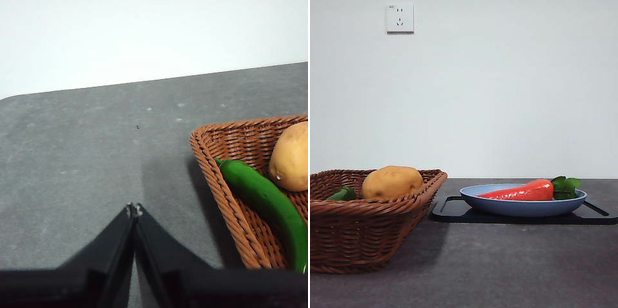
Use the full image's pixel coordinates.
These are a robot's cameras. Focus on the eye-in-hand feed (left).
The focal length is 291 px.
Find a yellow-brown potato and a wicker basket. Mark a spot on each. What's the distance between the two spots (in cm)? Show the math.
Yellow-brown potato: at (305, 156), depth ≈ 27.9 cm
Wicker basket: at (212, 186), depth ≈ 26.5 cm
Difference in the image plane ≈ 9.6 cm
Depth difference = 27.9 - 26.5 = 1.4 cm
Distance = sqrt(difference in the image plane^2 + depth difference^2) = sqrt(9.6^2 + 1.4^2) = 9.7 cm
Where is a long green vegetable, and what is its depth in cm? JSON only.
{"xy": [273, 207], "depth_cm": 25.9}
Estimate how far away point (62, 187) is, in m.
0.381
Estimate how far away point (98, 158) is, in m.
0.438
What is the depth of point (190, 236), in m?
0.288
